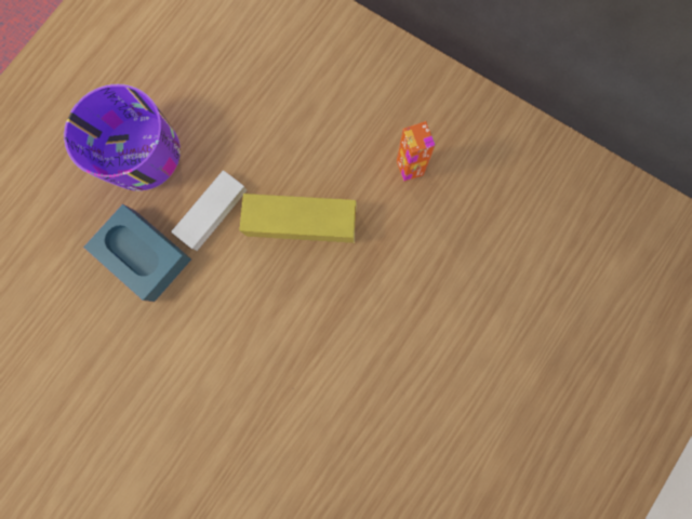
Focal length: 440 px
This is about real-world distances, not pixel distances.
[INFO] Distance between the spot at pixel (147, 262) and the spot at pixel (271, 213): 156 mm
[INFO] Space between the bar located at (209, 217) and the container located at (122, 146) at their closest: 54 mm
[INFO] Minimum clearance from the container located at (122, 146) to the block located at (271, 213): 101 mm
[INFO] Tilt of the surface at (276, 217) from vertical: 90°
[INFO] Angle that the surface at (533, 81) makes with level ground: 90°
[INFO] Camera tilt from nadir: 9°
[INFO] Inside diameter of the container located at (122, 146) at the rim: 104 mm
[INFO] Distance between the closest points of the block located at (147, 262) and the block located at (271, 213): 70 mm
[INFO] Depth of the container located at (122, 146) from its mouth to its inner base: 62 mm
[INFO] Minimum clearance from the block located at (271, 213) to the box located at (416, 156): 65 mm
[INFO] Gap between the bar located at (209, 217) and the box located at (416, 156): 185 mm
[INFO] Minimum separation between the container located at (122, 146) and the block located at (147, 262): 21 mm
